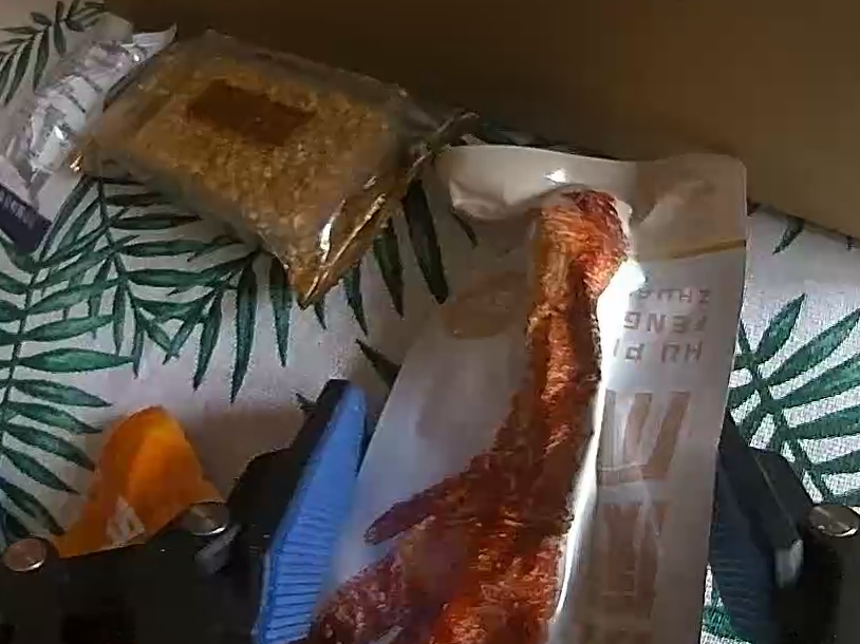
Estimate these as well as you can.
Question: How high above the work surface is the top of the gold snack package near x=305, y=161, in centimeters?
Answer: 2.0 centimeters

